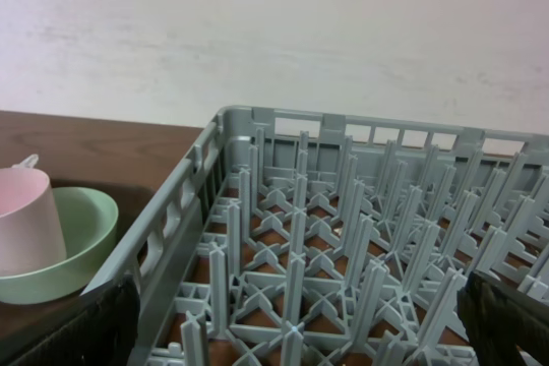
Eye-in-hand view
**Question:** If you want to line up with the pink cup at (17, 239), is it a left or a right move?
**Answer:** left

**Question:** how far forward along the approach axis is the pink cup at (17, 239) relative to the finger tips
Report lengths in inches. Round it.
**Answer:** 5

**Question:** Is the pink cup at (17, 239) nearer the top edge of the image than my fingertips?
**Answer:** yes

